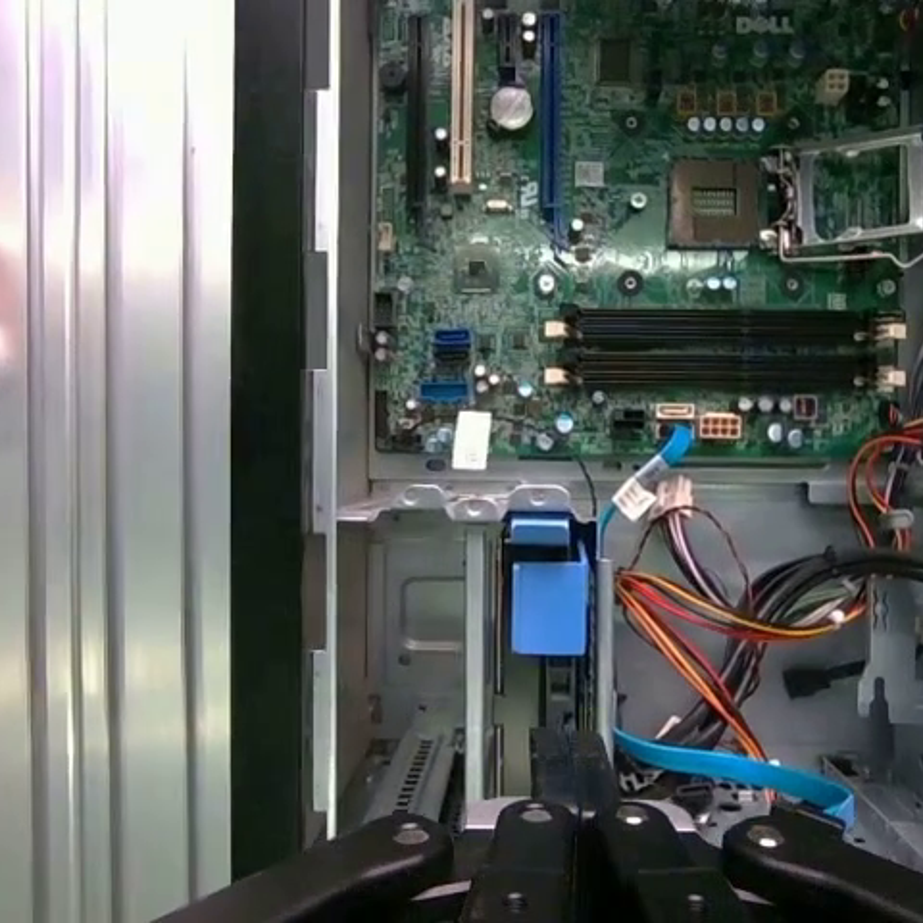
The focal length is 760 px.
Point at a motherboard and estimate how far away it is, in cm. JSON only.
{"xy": [637, 197], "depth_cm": 35.0}
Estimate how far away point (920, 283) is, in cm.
36.1
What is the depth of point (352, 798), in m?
0.294
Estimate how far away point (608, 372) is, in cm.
34.8
